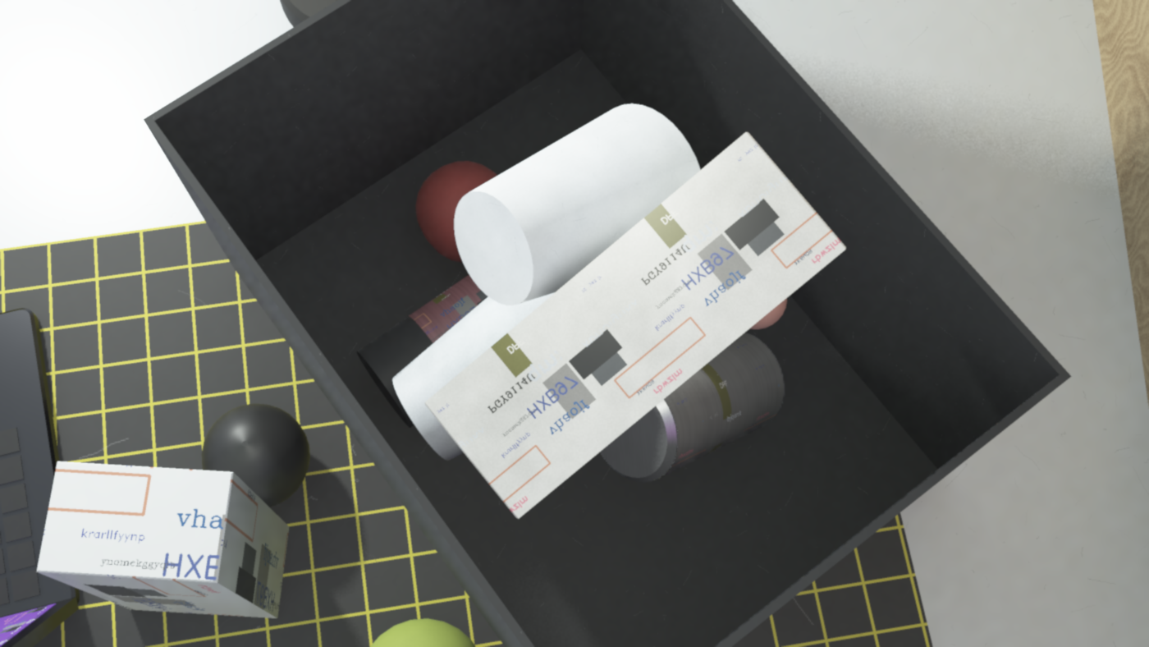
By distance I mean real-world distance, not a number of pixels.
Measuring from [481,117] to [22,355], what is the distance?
0.351 m

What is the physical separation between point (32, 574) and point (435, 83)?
40.3 centimetres

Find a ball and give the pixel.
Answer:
(259, 450)

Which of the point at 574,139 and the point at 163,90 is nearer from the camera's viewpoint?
the point at 574,139

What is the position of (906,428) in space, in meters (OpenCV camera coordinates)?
(0.220, 0.069, 0.874)

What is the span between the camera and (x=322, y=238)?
0.914 meters

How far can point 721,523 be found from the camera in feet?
2.807

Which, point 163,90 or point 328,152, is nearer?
point 328,152

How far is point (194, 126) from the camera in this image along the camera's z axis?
2.388 ft

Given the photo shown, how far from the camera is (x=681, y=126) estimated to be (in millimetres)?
891

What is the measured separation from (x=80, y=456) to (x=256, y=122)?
0.870ft

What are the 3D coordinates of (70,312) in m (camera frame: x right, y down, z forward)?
(-0.342, -0.008, 0.896)

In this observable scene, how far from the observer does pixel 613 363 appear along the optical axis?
0.635m

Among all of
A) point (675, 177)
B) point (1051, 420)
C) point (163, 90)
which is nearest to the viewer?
point (675, 177)

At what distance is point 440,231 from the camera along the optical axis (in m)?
0.859

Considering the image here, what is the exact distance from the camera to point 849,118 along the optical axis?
0.957 meters

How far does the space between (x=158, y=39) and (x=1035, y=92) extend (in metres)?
0.644

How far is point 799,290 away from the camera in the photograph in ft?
2.912
